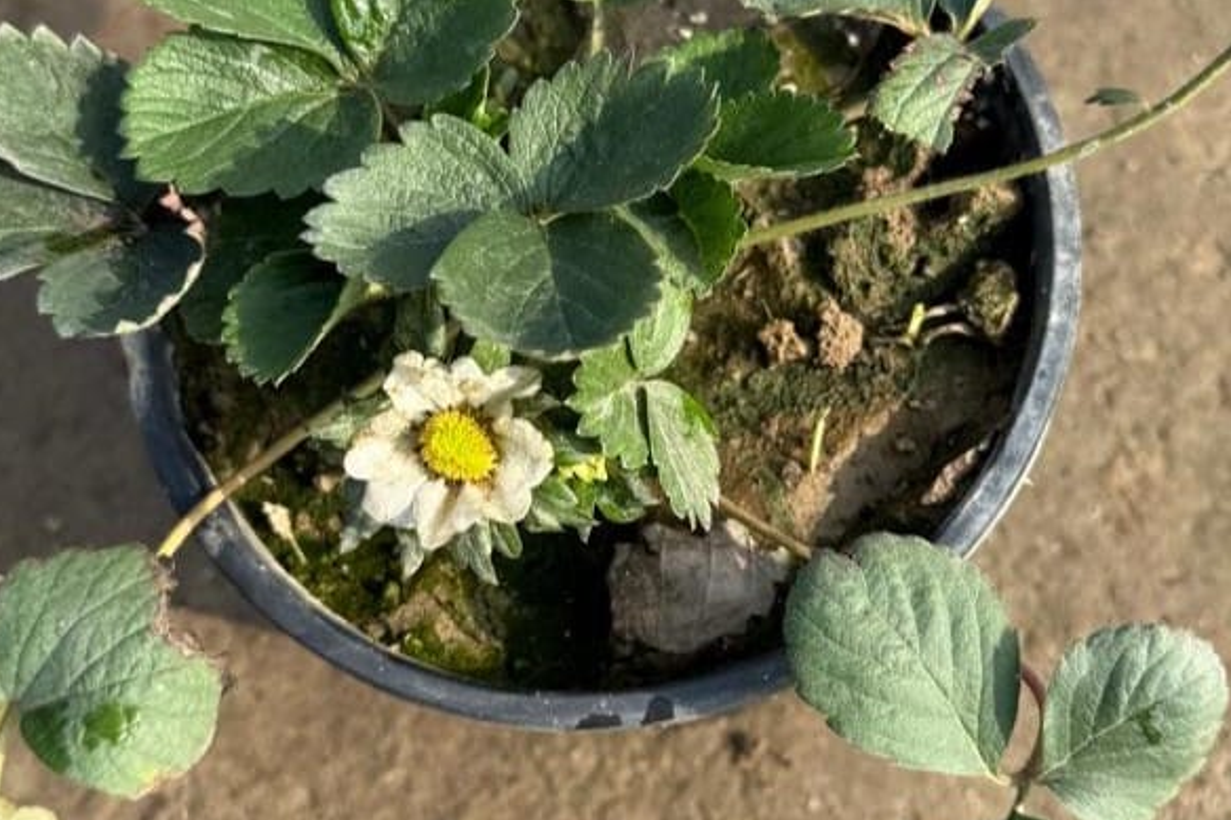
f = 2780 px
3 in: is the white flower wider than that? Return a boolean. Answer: false
